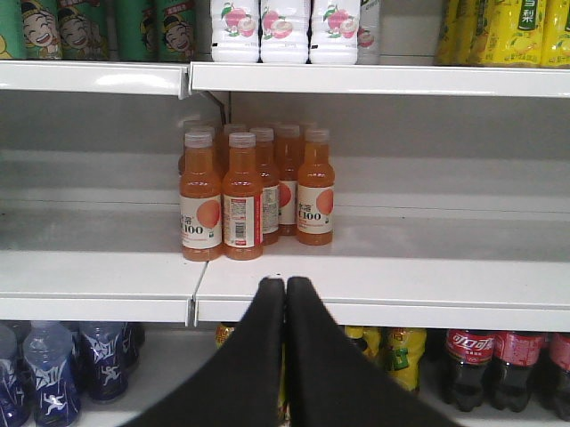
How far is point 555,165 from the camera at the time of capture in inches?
34.51

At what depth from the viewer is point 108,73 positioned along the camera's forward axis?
0.490 metres

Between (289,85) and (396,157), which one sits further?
(396,157)

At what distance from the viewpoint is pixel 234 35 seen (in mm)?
560

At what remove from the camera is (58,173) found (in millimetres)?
888

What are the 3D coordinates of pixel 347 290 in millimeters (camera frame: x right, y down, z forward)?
(89, 126, 613)

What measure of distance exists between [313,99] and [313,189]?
0.705 feet

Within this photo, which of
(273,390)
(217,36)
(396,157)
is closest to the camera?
(273,390)

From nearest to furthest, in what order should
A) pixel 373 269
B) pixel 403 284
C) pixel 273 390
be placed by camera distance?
pixel 273 390 → pixel 403 284 → pixel 373 269

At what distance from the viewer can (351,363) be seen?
0.076 metres

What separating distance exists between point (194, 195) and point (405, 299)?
334 mm

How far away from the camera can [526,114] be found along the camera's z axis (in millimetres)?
849

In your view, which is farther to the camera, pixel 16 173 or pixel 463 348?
pixel 16 173

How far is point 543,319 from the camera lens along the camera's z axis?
585 mm

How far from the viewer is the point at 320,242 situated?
0.756 metres

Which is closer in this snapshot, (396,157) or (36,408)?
(36,408)

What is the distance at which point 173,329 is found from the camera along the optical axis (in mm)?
1003

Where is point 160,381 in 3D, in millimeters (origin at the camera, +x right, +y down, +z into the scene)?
(-237, 350, 859)

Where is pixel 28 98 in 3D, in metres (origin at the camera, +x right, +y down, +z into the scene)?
(-0.486, -0.195, 0.847)

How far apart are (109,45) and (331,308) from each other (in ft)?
1.915

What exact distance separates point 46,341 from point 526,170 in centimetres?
91.2

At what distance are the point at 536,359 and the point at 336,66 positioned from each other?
637 mm

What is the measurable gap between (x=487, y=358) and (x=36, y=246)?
2.573ft
